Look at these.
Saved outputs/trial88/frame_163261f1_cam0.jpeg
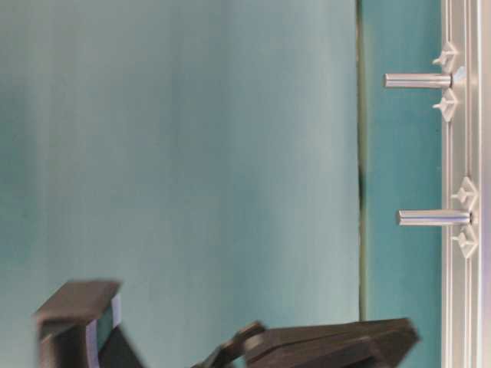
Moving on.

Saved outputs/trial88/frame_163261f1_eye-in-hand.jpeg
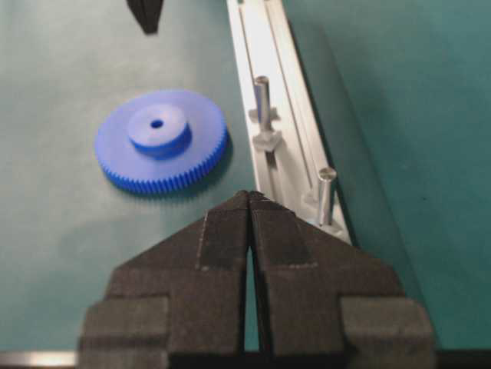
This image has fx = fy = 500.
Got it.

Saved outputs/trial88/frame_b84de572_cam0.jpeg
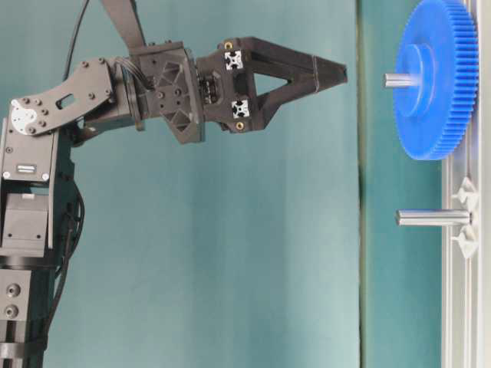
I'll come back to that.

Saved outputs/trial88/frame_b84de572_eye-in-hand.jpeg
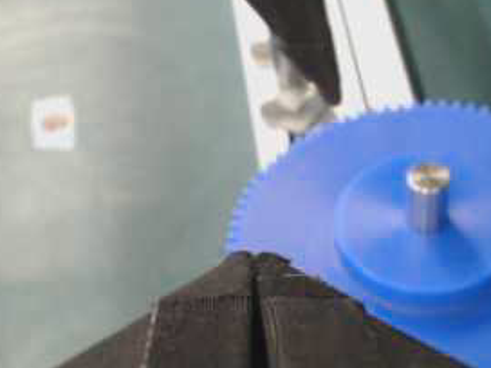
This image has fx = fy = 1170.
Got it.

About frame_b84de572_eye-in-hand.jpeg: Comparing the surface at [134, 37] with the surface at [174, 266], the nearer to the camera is the surface at [174, 266].
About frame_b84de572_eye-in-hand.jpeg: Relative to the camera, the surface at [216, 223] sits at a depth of 0.442 m.
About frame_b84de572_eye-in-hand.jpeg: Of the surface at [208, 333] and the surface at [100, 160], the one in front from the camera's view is the surface at [208, 333].
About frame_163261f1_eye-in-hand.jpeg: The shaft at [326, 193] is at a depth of 0.336 m.
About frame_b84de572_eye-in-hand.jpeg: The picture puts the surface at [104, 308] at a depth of 0.419 m.
